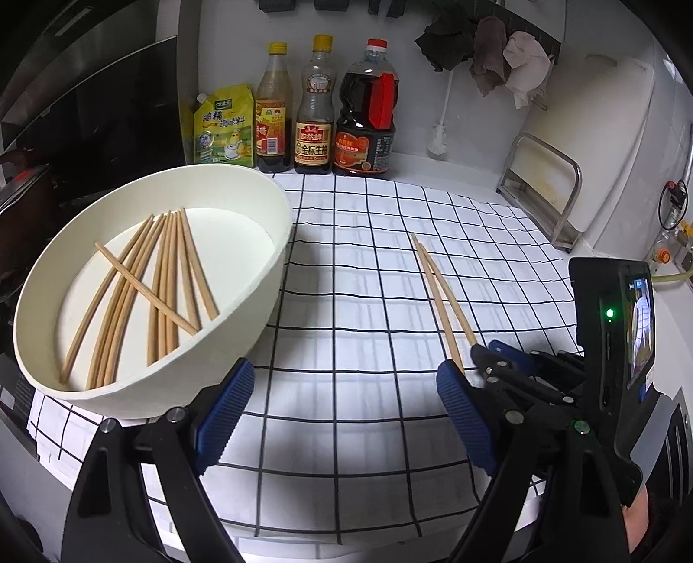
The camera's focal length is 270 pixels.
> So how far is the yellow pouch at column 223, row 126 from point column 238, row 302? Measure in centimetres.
approximately 45.1 centimetres
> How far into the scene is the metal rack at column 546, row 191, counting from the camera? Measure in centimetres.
approximately 36.6 centimetres
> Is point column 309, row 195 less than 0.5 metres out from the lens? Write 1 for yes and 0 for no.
1
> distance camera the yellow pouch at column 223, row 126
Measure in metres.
approximately 0.392 metres
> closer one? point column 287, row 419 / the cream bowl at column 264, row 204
point column 287, row 419
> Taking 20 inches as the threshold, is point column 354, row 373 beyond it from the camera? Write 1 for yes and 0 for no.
0
